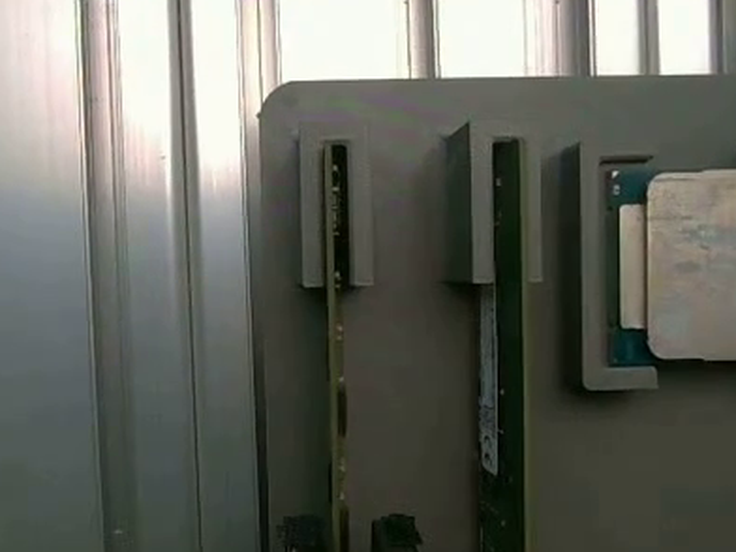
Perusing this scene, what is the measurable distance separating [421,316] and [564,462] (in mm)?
51

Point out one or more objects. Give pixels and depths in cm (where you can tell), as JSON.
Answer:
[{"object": "processor", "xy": [735, 263], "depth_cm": 17.6}, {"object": "grey parts holder", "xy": [693, 504], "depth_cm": 19.0}, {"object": "small upright bracket", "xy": [314, 230], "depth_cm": 16.0}, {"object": "ram", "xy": [337, 370]}]

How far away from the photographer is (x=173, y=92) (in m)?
0.183

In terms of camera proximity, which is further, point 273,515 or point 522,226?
point 273,515

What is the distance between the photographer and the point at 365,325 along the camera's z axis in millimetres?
181

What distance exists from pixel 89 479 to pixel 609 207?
142 mm

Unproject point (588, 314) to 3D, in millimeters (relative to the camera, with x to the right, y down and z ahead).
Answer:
(51, 9, 176)

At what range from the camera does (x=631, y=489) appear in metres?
0.188

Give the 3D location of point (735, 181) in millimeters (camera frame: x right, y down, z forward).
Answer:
(83, -21, 175)

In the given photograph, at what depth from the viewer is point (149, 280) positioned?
0.182 metres

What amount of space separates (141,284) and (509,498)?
0.331ft

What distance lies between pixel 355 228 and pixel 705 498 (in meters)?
0.113

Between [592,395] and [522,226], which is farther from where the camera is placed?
[592,395]

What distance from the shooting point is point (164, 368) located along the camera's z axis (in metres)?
0.182

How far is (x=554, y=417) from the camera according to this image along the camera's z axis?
18.5 centimetres

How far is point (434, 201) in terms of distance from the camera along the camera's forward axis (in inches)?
7.15

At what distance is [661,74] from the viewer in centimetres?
18.9
